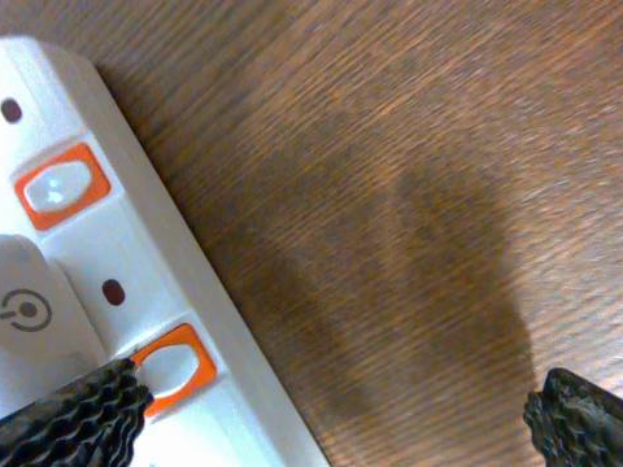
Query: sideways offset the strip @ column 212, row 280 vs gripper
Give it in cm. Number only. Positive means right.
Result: -4
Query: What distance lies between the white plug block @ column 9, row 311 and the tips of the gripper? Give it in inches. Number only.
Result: 3
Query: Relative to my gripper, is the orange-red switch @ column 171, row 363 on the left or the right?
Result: left
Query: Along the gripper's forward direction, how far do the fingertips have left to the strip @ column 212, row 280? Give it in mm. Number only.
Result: 29
